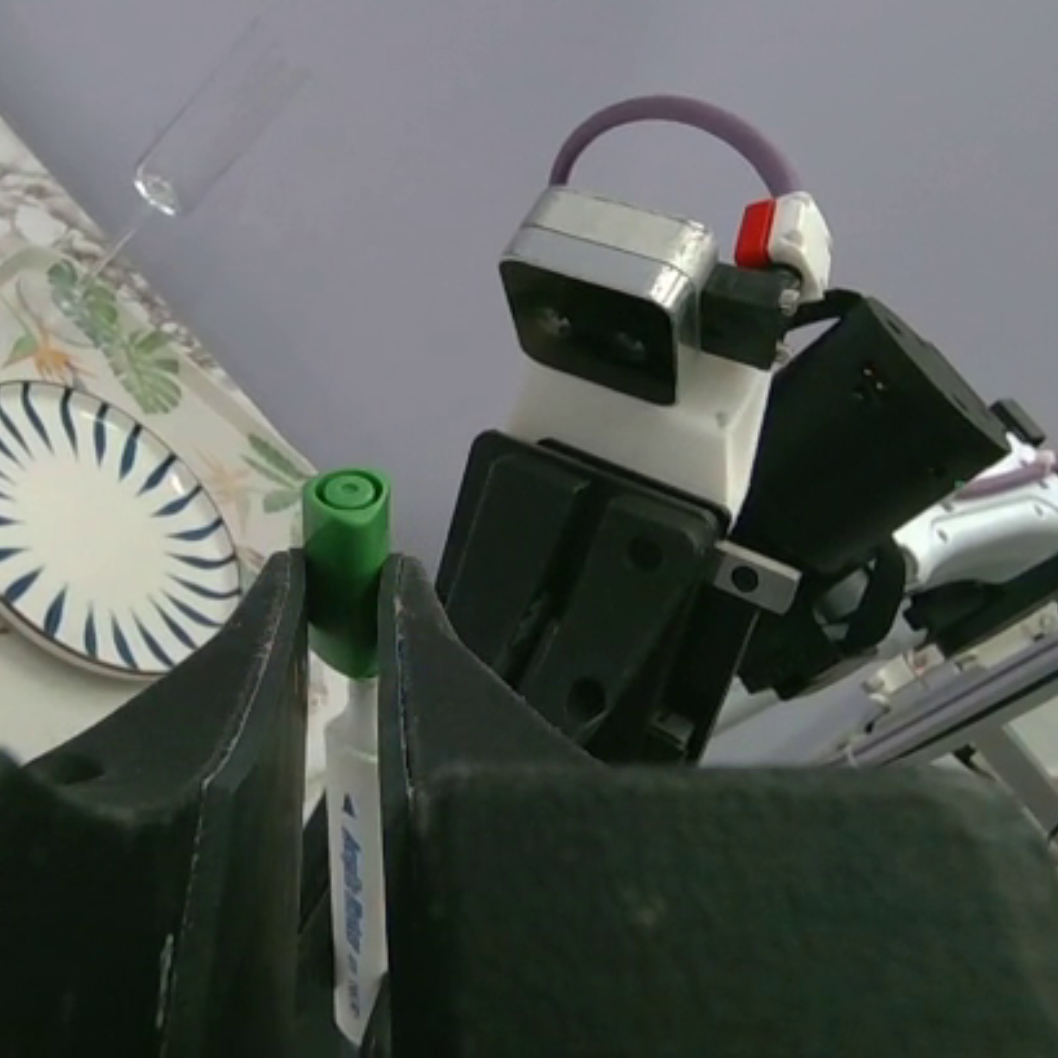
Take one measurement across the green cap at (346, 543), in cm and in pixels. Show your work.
Actual size ≈ 3.0 cm
Opposite edges: (346, 469), (346, 673)
Apparent size = 673 - 469 = 204 px
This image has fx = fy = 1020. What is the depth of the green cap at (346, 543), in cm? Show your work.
Distance = focal length * actual size / apparent size = 1020 * 3.0 / 204 = 15.0 cm
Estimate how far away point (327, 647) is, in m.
0.145
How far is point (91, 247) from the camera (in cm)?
82.3
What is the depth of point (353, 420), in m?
0.897
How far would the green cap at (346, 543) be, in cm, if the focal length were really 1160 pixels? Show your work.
Distance = focal length * actual size / apparent size = 1160 * 3.0 / 204 = 17.1 cm
